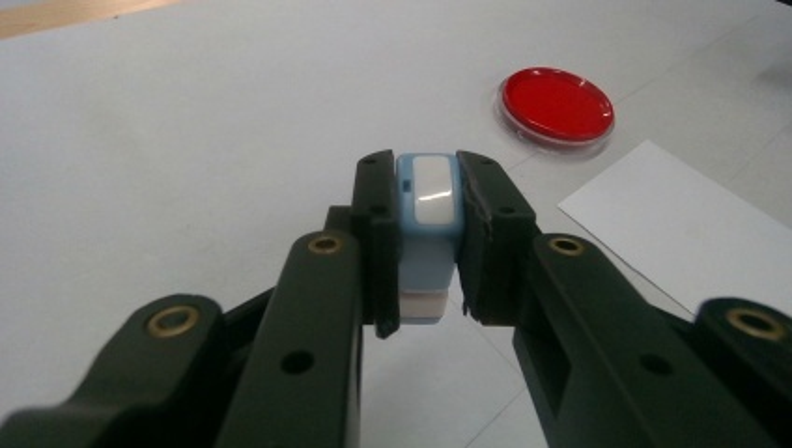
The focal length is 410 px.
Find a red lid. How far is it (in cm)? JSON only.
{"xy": [557, 105], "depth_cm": 27.6}
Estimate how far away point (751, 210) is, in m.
0.249
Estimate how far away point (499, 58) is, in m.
0.328
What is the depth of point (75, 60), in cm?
27.7
